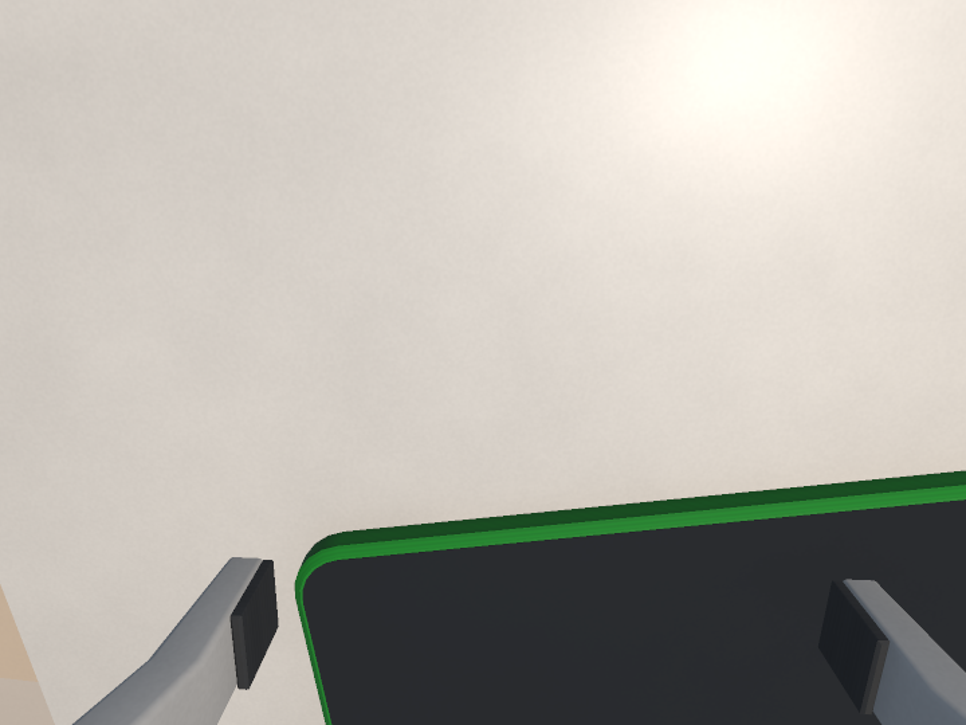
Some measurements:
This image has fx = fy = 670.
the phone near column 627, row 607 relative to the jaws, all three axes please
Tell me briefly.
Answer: That's 1.6 centimeters right, 0.9 centimeters down and 1.0 centimeters forward.
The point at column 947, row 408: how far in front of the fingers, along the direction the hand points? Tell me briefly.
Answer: About 1.9 centimeters.
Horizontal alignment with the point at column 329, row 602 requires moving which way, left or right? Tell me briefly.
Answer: left
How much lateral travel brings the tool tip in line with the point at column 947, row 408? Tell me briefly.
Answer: Best guess: 7.3 centimeters right.
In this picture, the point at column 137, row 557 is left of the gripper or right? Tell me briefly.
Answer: It's left for the point at column 137, row 557.
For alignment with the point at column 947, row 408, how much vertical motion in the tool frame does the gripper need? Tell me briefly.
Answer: The point at column 947, row 408 is 2.8 centimeters up.
